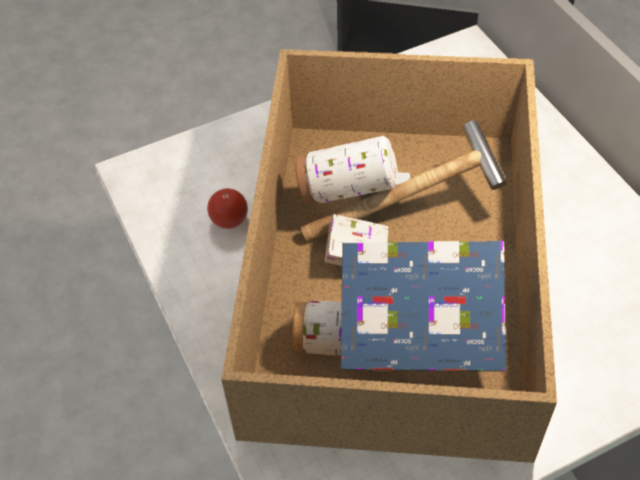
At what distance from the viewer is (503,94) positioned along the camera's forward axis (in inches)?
58.31

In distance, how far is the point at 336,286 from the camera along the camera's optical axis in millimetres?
1383

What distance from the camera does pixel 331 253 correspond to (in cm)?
135.7

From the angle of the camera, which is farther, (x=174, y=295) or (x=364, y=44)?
(x=364, y=44)

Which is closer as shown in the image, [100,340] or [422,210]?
[422,210]

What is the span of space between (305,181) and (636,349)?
53.9 centimetres

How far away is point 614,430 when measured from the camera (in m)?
1.230

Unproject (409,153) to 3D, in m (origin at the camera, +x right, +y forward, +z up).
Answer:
(0.152, 1.545, 0.146)

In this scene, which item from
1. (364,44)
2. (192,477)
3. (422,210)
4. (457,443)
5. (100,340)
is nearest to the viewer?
(457,443)

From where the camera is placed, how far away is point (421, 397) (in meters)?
1.091

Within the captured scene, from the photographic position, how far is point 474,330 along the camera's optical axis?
46.28 inches

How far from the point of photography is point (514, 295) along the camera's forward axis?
136.3 cm

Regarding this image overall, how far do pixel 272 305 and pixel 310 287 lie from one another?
0.065 m

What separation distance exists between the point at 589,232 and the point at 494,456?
42.5 cm

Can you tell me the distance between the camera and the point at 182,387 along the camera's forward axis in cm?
231.9

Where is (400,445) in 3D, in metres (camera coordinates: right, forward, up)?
(0.106, 1.201, -0.270)

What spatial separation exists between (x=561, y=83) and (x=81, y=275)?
1.496m
